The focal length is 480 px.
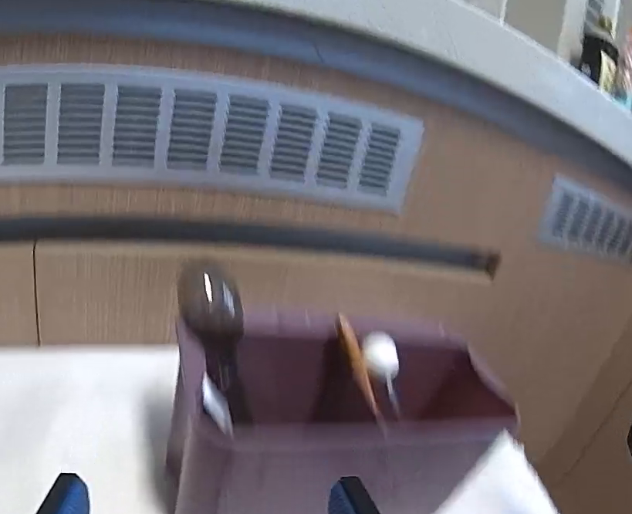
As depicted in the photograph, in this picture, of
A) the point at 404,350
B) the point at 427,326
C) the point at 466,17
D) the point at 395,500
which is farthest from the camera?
the point at 427,326

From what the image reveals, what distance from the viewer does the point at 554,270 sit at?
537 millimetres

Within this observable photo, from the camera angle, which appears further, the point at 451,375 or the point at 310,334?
the point at 451,375

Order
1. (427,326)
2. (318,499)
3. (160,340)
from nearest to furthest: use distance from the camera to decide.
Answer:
1. (318,499)
2. (160,340)
3. (427,326)

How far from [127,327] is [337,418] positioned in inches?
7.52

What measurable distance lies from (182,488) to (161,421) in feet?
0.351

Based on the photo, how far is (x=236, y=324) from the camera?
239mm

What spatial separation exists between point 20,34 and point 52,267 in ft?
0.571

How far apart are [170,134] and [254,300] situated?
156 mm

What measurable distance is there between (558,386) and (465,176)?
0.449 meters

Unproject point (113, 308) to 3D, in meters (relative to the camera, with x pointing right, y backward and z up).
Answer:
(-0.157, -0.345, -0.037)

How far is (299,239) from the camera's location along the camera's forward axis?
39.4 cm

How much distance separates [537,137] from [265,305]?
321 millimetres

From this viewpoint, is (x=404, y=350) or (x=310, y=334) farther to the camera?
(x=404, y=350)

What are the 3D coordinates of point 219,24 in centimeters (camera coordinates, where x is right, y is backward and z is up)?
(-5.5, -28.9, 15.9)

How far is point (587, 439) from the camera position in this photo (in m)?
0.735

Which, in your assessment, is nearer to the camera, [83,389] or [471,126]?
[83,389]

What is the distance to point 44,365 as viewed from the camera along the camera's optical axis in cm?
31.2

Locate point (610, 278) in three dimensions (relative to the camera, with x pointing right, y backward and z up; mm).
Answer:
(438, -604, -6)

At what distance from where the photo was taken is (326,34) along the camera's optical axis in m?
0.320

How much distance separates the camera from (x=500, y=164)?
1.419 feet

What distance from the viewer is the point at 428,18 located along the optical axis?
0.316 metres

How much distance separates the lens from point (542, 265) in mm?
523
